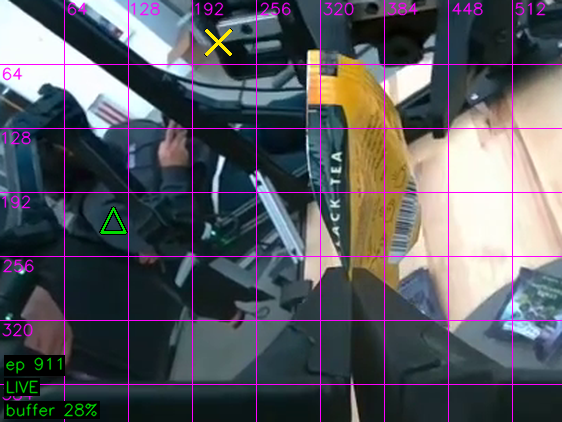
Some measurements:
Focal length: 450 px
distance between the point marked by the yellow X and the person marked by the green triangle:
132 centimeters
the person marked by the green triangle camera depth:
144 centimeters
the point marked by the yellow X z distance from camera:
22 centimeters
